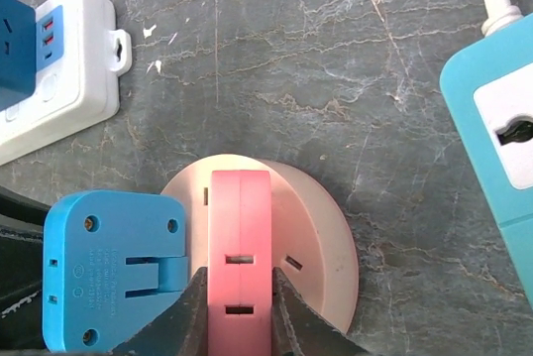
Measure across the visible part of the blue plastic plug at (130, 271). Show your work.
Physical size ≈ 5.6 cm
Endpoints: (43, 271), (187, 271)
Apparent size = 187 - 43 = 144 px
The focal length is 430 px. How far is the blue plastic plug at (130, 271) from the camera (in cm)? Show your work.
Distance = focal length · physical size / apparent size = 430 · 5.6 / 144 = 16.7 cm
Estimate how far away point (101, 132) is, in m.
0.275
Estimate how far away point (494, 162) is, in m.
0.126
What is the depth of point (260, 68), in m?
0.211
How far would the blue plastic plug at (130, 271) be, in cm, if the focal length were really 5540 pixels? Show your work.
Distance = focal length · physical size / apparent size = 5540 · 5.6 / 144 = 215.4 cm
